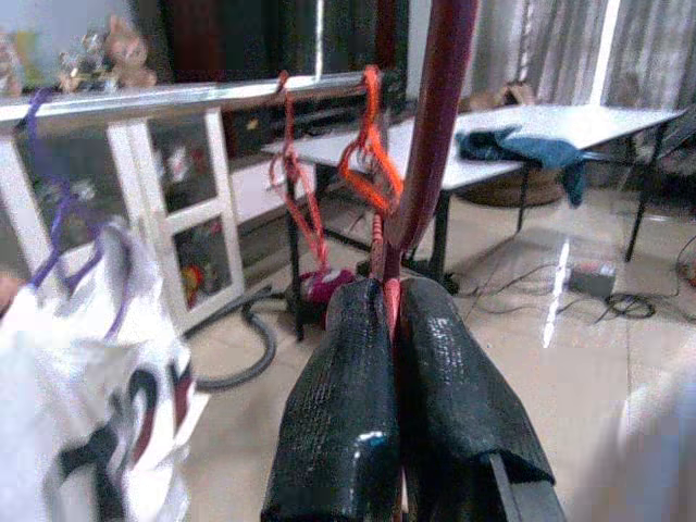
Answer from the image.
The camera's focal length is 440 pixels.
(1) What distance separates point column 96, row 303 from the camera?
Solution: Estimated at 37 centimetres.
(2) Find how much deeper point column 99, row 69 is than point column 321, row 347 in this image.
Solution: 126 centimetres farther.
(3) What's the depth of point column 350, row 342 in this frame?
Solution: Maybe 7 centimetres.
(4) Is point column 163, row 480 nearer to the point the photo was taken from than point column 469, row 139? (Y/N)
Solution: Y.
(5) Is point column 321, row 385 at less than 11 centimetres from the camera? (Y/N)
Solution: Y.
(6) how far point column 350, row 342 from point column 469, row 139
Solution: 103 centimetres
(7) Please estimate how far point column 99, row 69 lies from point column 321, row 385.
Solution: Estimated: 160 centimetres.
